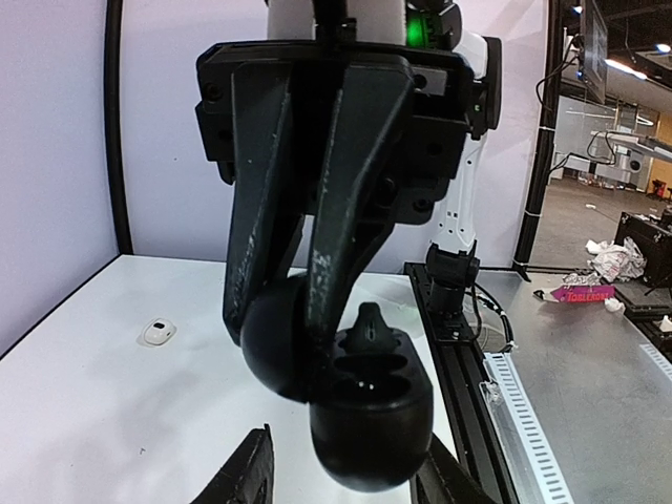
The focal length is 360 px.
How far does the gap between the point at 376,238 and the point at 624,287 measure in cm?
323.2

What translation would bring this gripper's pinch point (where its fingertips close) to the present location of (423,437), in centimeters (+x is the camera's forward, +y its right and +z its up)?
(-3.0, 1.6, 1.8)

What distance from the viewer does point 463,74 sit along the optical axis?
11.1 cm

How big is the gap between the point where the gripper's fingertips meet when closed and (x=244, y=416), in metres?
0.361

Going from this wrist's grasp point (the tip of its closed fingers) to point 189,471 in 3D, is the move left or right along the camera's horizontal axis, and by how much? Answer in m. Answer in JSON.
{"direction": "left", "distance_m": 0.153}

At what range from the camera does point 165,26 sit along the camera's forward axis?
0.654 m

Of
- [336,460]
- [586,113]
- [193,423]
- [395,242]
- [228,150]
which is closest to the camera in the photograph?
[336,460]

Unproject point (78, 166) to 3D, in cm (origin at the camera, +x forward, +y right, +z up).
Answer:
(65.6, -56.0, 19.5)

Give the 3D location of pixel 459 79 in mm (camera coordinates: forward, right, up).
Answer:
(112, 47, 62)

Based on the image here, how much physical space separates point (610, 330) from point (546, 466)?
41.2 centimetres

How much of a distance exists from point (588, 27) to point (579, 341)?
596 mm

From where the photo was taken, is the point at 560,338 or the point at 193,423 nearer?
the point at 193,423

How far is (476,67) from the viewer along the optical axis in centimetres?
36.2

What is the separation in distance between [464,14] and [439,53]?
0.705m

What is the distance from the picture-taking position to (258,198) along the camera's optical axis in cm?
8.3

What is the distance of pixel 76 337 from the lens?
1.657ft

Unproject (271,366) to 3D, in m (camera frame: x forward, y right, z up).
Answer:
(0.067, -0.011, -0.022)

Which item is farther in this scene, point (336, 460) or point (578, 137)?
point (578, 137)

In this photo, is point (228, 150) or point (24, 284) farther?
point (24, 284)

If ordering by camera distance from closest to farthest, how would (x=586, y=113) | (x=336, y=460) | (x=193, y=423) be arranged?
1. (x=336, y=460)
2. (x=193, y=423)
3. (x=586, y=113)

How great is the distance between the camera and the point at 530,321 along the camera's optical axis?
606 millimetres

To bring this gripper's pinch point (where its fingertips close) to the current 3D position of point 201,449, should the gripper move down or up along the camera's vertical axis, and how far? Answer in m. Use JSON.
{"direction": "down", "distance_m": 0.169}

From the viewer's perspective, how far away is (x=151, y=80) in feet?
2.322

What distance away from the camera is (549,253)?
9.375 feet

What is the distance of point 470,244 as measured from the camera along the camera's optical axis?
1.787 ft

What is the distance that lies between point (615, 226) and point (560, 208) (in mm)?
855

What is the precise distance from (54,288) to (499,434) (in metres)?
0.838
